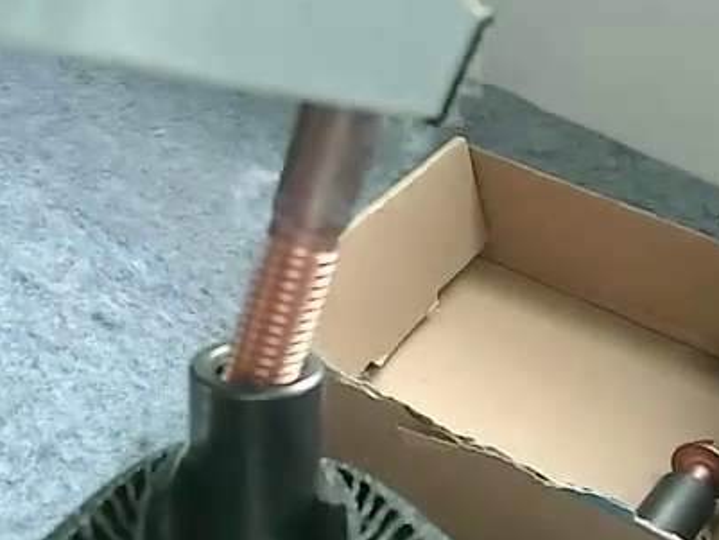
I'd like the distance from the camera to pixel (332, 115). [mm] 91 millimetres
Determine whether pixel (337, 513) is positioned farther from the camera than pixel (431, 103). yes
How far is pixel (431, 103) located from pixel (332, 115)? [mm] 12 millimetres
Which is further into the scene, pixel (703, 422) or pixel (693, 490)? pixel (703, 422)
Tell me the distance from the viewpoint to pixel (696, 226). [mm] 424 millimetres
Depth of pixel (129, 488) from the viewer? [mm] 104 millimetres
